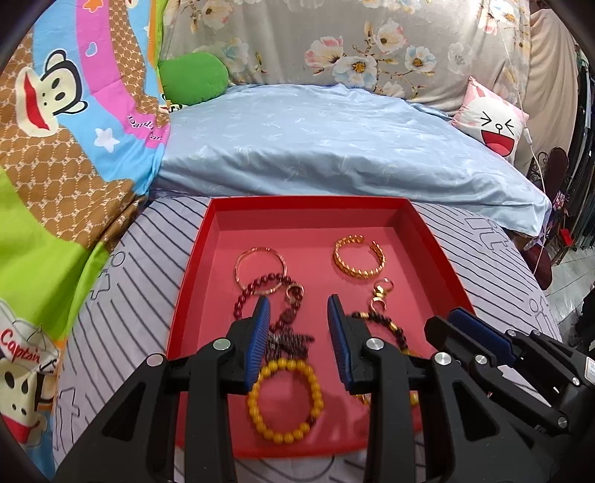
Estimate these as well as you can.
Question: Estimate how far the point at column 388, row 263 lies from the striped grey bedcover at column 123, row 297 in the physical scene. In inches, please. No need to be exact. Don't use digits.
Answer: twelve inches

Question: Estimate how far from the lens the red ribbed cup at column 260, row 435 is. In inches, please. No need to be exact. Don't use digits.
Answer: no red ribbed cup in view

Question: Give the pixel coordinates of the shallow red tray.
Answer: column 193, row 268

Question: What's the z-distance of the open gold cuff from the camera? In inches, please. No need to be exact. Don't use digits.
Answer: ten inches

